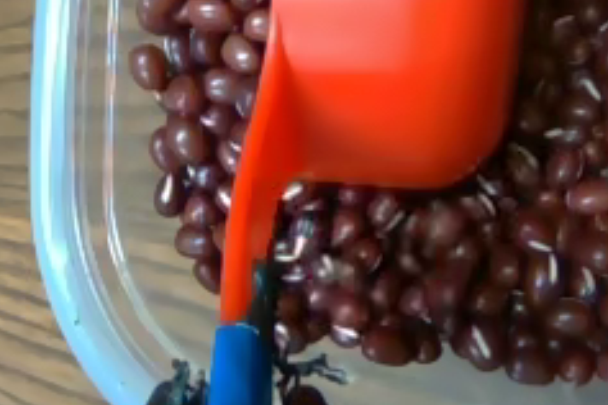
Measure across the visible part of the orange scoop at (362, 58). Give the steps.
True size ≈ 3.6 cm
Edge pixels: (266, 42), (512, 84)
Size in pixels = √((512 − 266)² + (84 − 42)²) = 250 px
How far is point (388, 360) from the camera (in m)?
0.138
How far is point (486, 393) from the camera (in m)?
0.166
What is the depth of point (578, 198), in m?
0.128
